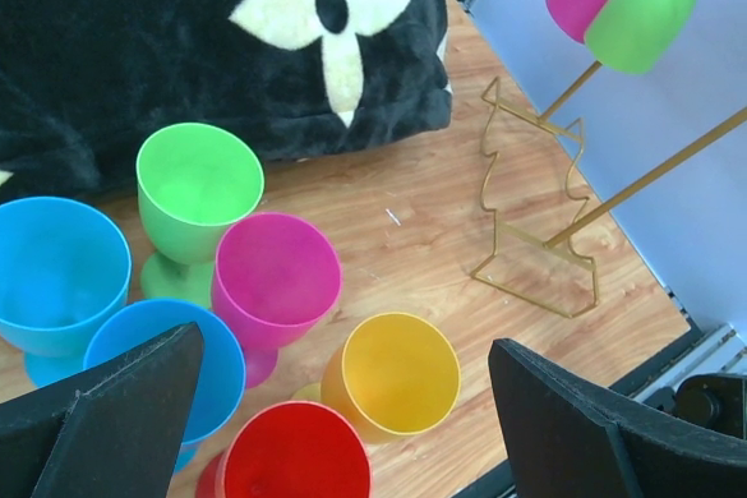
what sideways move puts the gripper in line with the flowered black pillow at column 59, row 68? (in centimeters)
19 left
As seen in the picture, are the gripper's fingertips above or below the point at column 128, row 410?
above
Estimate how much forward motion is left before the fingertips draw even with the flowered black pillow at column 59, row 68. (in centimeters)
22
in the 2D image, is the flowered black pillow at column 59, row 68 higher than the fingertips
yes
